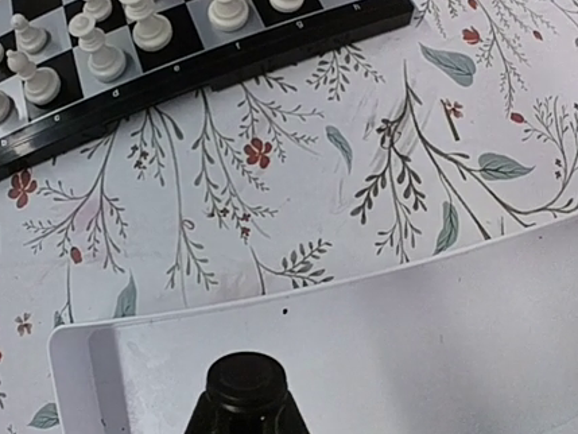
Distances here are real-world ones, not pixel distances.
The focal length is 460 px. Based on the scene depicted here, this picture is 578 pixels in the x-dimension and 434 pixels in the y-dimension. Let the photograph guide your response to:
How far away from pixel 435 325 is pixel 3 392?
0.209 m

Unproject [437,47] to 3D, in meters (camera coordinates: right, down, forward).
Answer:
(0.081, -0.089, 0.227)

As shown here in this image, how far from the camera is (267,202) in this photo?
20.9 centimetres

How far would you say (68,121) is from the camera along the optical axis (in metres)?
0.197

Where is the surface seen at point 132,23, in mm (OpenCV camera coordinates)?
(-78, -97, 207)

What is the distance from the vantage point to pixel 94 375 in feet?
0.623

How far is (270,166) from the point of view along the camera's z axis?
21.2 cm

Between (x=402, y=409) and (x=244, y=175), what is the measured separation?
129mm

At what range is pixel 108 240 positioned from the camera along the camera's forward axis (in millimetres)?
203

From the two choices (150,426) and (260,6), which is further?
(260,6)

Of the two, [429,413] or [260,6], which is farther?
[260,6]

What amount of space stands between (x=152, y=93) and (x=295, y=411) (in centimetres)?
16.4

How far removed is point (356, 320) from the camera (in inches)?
7.80

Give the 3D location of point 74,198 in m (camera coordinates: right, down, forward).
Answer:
(-0.104, -0.008, 0.206)

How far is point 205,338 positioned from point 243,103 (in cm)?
11.2

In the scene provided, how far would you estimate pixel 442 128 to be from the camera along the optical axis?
0.218m

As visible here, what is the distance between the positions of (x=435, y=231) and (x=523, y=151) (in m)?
0.067

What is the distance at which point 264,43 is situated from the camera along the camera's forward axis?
0.679ft

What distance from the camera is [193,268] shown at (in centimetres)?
20.2

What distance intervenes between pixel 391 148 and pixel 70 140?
0.155m
